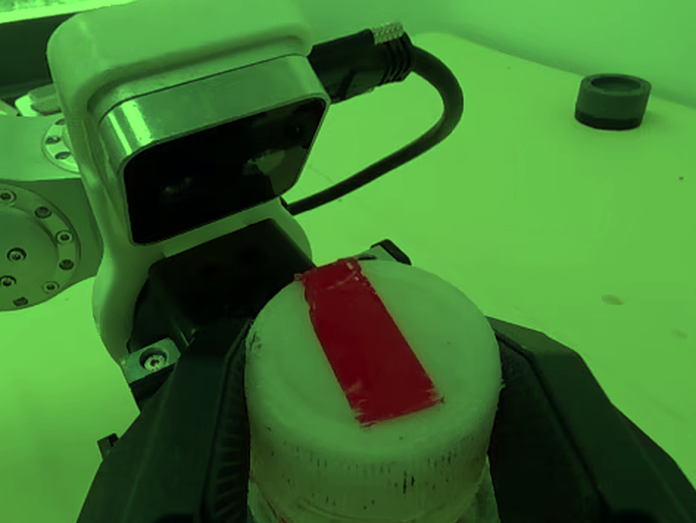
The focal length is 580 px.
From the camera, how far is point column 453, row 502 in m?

0.083 metres.

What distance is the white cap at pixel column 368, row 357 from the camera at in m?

0.084 metres.

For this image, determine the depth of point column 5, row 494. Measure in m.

0.263 metres.

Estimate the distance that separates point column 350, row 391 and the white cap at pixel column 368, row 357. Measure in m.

0.006 metres.

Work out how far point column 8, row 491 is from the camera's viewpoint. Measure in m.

0.265 metres.

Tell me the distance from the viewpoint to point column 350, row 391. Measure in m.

0.080 metres.

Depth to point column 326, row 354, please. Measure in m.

0.084 metres.

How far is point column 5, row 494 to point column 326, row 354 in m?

0.261 metres.

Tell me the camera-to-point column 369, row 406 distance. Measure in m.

0.078 metres.

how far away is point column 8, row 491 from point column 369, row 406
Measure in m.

0.268 metres.

